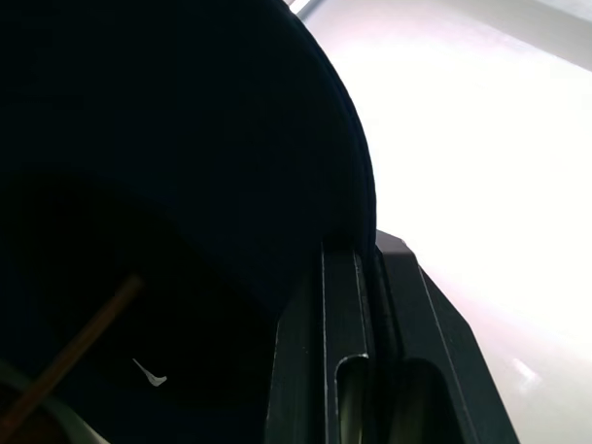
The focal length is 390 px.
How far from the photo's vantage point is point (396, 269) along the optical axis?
74 mm

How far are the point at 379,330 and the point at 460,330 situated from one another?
14 millimetres

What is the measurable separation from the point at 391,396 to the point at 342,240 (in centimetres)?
3.2

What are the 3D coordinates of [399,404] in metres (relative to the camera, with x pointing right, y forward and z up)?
(0.017, 0.063, -0.030)

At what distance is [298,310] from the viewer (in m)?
0.070

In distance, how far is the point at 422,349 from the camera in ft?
0.201

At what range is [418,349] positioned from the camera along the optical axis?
0.200 ft

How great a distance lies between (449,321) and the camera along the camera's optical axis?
0.068m

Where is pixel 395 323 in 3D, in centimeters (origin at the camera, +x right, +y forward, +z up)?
(1.7, 6.5, -1.7)

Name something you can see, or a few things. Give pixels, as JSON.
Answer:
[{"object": "small white tag", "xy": [151, 377]}]

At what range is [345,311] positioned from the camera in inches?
2.63

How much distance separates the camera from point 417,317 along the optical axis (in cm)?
6.6

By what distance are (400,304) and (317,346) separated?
0.017m

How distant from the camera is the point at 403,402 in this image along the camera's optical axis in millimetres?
63

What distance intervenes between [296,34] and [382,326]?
0.061m
